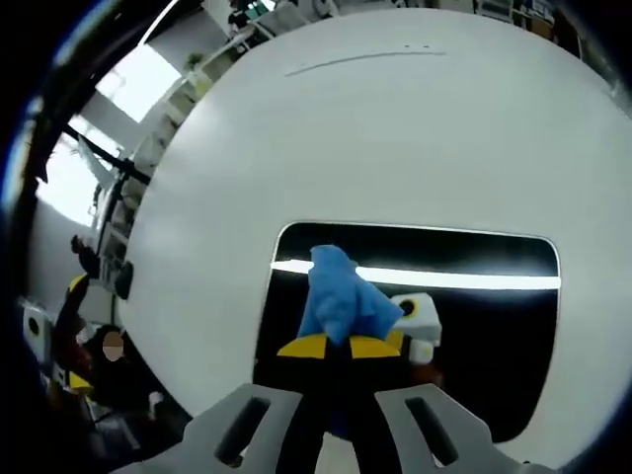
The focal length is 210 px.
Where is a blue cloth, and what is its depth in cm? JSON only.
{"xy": [346, 306], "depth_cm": 10.3}
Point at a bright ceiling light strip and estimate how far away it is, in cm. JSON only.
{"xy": [378, 276], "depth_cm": 13.5}
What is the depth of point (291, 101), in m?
0.256
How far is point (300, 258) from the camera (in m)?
0.161
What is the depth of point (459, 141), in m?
0.145
